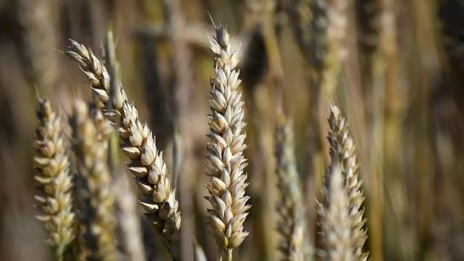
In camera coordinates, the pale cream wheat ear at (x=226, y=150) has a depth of 0.270 meters.
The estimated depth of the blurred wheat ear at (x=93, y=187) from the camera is 0.349 meters.
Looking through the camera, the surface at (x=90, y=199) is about 0.348 meters away.
